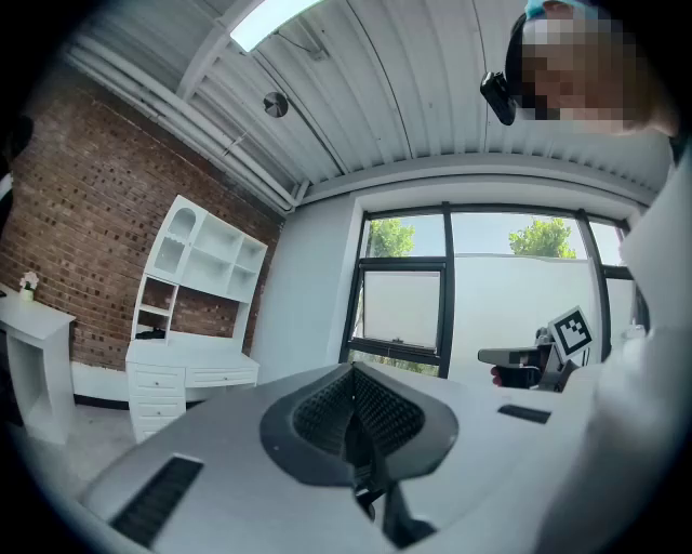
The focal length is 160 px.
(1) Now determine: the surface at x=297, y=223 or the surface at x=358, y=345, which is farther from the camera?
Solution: The surface at x=297, y=223
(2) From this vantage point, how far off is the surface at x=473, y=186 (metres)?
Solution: 1.18m
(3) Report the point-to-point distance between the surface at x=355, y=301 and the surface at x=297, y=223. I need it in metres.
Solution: 1.29m
